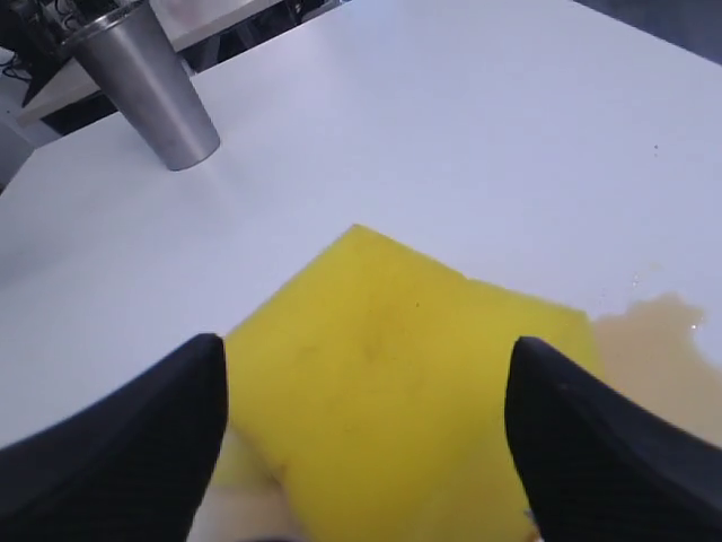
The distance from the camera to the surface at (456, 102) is 44.5 cm.
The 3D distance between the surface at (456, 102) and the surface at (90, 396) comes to 33.4 cm.
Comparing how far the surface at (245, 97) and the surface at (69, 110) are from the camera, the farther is the surface at (69, 110).
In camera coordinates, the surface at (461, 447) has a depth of 15.8 cm.
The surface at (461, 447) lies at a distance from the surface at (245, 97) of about 57.9 cm.
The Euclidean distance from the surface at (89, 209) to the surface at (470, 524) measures 54.8 cm.
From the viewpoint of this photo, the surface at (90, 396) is 34.3 cm away.
